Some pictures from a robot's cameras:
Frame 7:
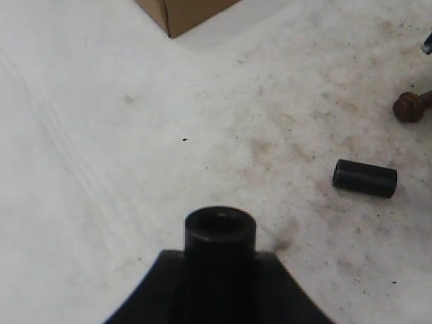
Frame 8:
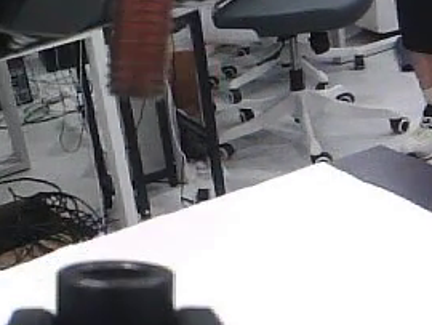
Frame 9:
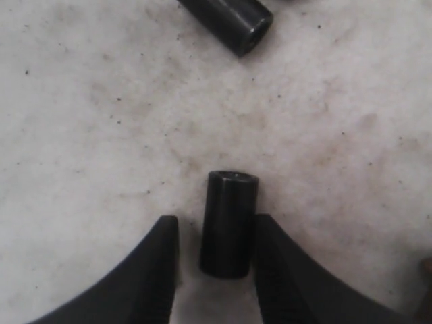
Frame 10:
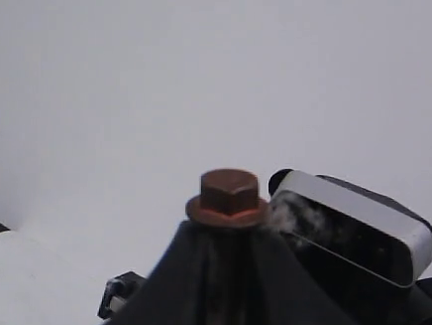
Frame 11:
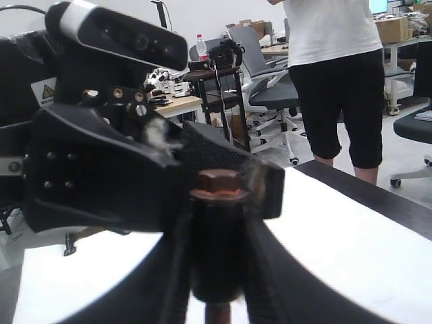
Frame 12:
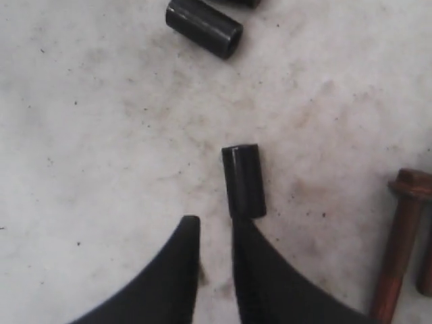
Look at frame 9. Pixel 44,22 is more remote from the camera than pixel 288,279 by five centimetres.
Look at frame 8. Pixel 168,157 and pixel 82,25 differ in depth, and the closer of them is pixel 82,25.
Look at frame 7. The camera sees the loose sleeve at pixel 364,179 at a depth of twenty-six centimetres.
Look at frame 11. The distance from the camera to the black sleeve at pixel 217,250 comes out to ten centimetres.
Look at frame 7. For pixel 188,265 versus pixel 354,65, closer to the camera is pixel 188,265.
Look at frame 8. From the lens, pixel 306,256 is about sixty-six centimetres away.
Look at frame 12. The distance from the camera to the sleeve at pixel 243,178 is fifteen centimetres.
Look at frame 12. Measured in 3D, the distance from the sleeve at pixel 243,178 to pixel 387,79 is eight centimetres.
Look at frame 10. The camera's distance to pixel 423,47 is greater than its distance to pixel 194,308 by fifty-three centimetres.
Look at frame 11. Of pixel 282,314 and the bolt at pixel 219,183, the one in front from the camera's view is pixel 282,314.
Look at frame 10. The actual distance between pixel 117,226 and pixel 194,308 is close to seventy-four centimetres.
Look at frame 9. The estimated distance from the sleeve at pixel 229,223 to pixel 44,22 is ten centimetres.
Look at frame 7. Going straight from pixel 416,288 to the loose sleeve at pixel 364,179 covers seven centimetres.
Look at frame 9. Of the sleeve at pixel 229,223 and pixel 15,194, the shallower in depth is the sleeve at pixel 229,223.
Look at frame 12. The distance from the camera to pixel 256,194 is fifteen centimetres.
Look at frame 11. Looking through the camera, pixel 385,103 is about two hundred ninety-seven centimetres away.
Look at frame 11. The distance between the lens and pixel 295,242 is fifty-four centimetres.
